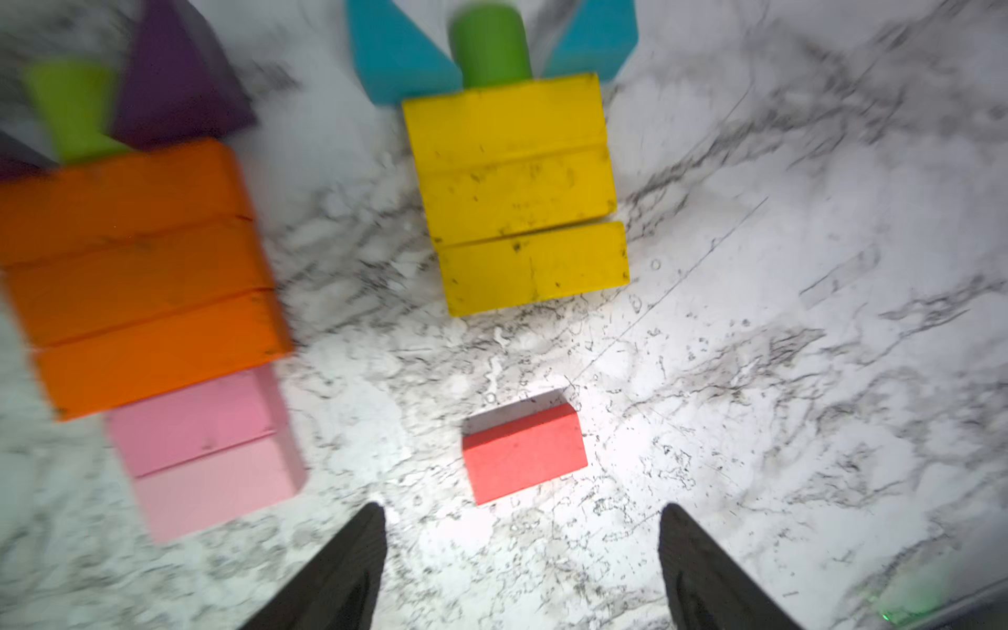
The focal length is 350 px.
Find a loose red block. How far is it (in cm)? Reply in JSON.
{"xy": [523, 452], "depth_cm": 17.5}
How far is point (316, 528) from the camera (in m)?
0.175
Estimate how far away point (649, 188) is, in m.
0.181
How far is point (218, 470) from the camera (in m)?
0.152
